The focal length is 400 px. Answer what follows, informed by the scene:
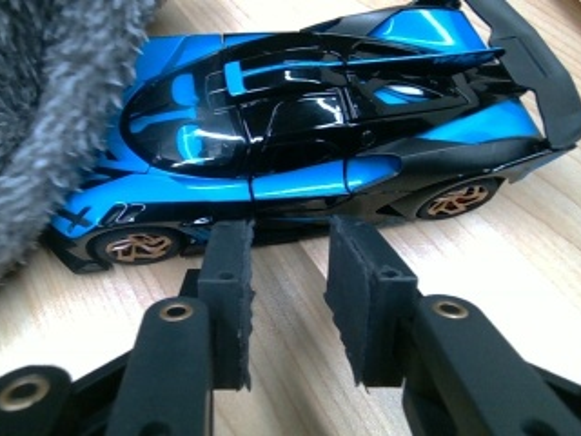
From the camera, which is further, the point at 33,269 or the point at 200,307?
the point at 33,269

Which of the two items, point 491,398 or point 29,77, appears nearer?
point 491,398

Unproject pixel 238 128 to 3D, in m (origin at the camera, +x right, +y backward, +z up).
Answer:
(-0.012, -0.088, 0.020)

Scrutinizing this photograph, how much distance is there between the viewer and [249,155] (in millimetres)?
88

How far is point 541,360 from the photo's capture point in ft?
0.365

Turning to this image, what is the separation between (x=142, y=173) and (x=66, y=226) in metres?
0.028

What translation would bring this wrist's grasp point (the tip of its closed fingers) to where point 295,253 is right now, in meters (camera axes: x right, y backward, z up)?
(0.002, -0.005, -0.004)

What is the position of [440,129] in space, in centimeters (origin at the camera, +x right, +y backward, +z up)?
(3.4, -9.4, 2.0)

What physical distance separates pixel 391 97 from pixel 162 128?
5.4 cm

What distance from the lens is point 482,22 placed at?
106 millimetres

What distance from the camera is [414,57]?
3.75 inches

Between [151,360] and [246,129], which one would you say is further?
[246,129]

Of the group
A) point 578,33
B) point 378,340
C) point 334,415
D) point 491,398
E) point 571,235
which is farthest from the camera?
point 578,33

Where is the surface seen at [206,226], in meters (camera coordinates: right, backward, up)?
(-0.019, -0.089, -0.002)

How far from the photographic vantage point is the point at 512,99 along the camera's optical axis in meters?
0.100

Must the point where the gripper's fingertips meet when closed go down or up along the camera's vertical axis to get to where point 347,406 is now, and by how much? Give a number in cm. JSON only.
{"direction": "down", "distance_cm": 4.1}

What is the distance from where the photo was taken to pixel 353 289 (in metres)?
0.077

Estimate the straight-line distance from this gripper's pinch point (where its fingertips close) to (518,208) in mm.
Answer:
77

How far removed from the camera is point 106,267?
0.107 meters

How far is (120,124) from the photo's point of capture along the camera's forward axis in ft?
0.298

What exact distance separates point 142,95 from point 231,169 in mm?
30

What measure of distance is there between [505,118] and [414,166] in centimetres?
2.5

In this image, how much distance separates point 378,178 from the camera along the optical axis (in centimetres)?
9.1

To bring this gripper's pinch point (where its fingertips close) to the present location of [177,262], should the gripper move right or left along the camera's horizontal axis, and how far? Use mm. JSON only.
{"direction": "left", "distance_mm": 31}

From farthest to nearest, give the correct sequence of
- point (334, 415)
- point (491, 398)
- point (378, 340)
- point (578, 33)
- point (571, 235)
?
point (578, 33) > point (571, 235) > point (334, 415) > point (378, 340) > point (491, 398)

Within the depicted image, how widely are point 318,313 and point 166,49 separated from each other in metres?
0.080

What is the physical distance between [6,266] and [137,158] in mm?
49
